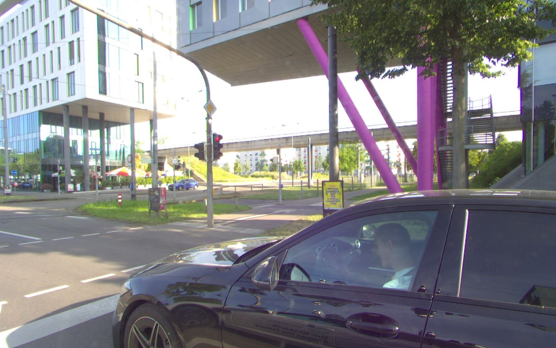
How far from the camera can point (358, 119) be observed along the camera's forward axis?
19687 millimetres

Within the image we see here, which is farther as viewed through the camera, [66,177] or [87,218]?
[66,177]

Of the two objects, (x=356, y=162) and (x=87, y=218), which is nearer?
(x=87, y=218)

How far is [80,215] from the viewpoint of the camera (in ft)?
43.6

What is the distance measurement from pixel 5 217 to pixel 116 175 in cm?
4205

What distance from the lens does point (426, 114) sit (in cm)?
1761

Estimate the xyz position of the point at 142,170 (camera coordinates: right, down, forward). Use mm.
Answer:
(-24951, -544, 57517)

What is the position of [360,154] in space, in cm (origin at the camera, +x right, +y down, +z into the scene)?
(1596, -351, 6033)

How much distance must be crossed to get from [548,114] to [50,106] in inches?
2003

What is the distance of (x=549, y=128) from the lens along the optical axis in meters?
20.4

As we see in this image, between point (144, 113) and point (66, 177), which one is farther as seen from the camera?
point (144, 113)

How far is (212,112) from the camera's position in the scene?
34.1 ft

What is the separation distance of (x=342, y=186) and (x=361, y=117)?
11.3 m

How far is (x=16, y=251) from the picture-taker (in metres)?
6.71

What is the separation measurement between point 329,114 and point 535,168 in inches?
626

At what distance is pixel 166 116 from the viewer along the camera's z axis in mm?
47929

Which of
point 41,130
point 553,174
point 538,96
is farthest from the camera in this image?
point 41,130

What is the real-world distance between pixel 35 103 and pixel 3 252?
1876 inches

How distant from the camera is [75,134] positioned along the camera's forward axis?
1836 inches

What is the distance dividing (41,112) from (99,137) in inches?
320

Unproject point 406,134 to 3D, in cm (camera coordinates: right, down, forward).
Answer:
(1566, -457, 3810)

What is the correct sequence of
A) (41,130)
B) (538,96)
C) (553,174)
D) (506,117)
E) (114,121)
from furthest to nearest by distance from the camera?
(114,121) > (41,130) > (506,117) > (538,96) > (553,174)

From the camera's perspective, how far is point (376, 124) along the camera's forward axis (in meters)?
40.3
